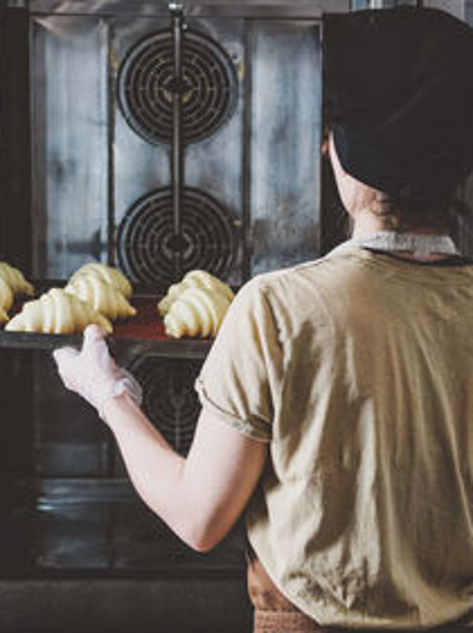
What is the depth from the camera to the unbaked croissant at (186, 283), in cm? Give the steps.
Edge pixels: (158, 306), (234, 291)
Physical size across the view ≈ 16.7 cm
Apparent size = √((234 - 158)² + (306 - 291)²) = 77 px
Focal length ≈ 1320 px
Depth = focal length · physical size / apparent size = 1320 · 16.7 / 77 = 286.3 cm
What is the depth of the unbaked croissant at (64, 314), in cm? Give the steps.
Edge pixels: (4, 327), (112, 327)
Physical size across the view ≈ 21.1 cm
Apparent size = 112 - 4 = 108 px
Depth = focal length · physical size / apparent size = 1320 · 21.1 / 108 = 257.9 cm
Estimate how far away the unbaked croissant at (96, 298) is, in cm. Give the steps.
Edge pixels: (73, 277), (131, 316)
Physical size across the view ≈ 14.7 cm
Apparent size = √((131 - 73)² + (316 - 277)²) = 70 px
Depth = focal length · physical size / apparent size = 1320 · 14.7 / 70 = 277.2 cm
